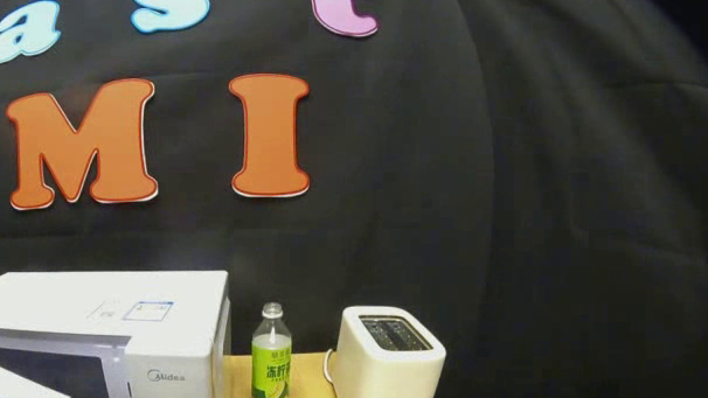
Query: whats closer to the camera the spot at pixel column 506, row 181 or the spot at pixel column 136, row 290
Result: The spot at pixel column 136, row 290
Query: Which is farther away in this picture, the spot at pixel column 193, row 356 or the spot at pixel column 133, row 228?
Result: The spot at pixel column 133, row 228
Query: When you look at this picture and think about how far things are from the camera, which would you say is nearer, the spot at pixel column 248, row 386 or the spot at pixel column 439, row 119?
Result: The spot at pixel column 248, row 386
